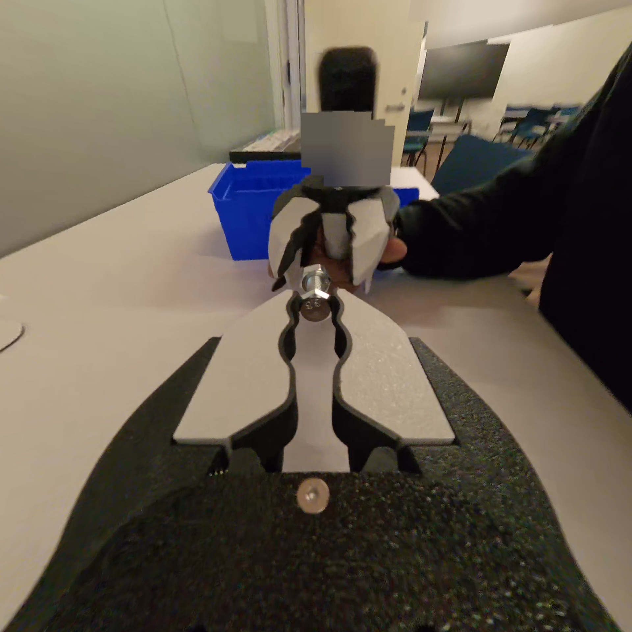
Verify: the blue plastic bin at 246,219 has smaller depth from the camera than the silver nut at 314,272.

no

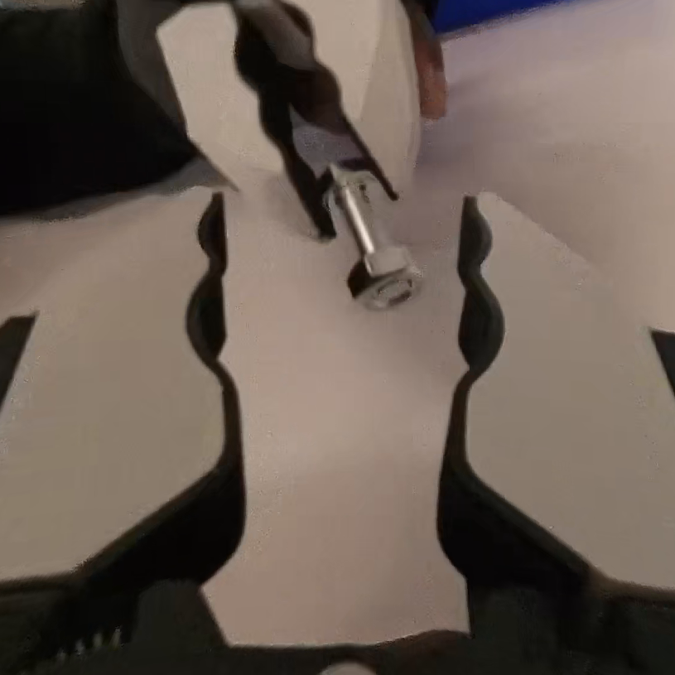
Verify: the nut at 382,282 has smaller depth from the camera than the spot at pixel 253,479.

yes

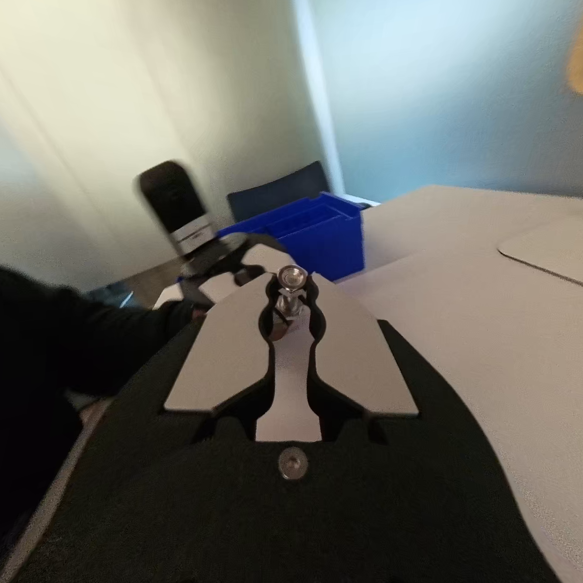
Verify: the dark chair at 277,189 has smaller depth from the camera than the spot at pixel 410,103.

no

